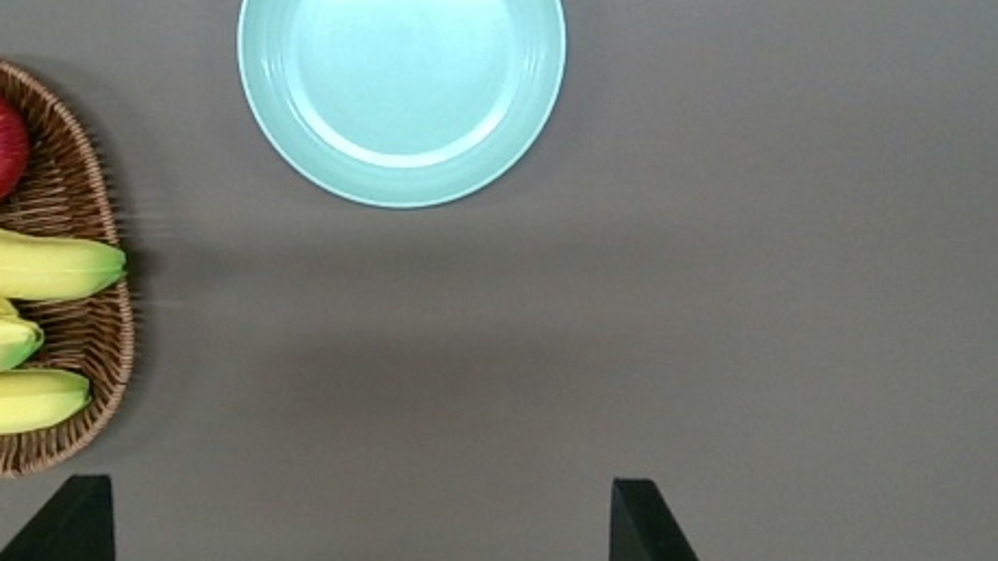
Query: What is the separation between the fingertips and the pale mint-green plate seen at 403,25?
Result: around 39.2 cm
